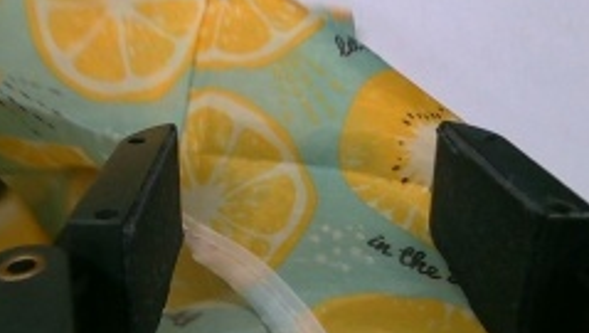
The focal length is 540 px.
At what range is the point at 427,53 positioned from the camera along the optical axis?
0.216m

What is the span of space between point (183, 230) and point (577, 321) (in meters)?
0.061

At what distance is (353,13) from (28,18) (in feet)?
0.472

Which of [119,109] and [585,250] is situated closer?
[585,250]

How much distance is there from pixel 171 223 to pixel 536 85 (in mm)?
167

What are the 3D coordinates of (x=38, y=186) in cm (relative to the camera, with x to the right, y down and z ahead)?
(-5.4, 0.4, 11.1)

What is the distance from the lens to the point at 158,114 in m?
0.105

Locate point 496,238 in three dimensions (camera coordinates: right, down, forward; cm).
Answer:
(2.9, 1.0, 7.9)

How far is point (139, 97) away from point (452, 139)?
0.200 ft

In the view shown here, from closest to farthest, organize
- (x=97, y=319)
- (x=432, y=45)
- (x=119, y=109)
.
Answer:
1. (x=97, y=319)
2. (x=119, y=109)
3. (x=432, y=45)

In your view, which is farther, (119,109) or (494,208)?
(119,109)

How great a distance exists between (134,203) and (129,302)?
1.3 cm

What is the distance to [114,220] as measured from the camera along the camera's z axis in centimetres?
6.7

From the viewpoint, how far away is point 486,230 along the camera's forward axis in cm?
8.2

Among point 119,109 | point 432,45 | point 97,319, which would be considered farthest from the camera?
point 432,45

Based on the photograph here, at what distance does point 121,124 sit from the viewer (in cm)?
10.3

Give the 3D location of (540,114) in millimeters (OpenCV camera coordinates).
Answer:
(89, -19, 197)

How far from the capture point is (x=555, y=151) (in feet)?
0.615

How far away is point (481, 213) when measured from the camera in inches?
3.28

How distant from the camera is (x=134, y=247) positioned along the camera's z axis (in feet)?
0.227

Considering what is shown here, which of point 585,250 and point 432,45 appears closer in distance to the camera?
point 585,250

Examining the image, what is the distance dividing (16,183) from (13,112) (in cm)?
1.8

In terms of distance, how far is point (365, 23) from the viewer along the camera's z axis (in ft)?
0.746
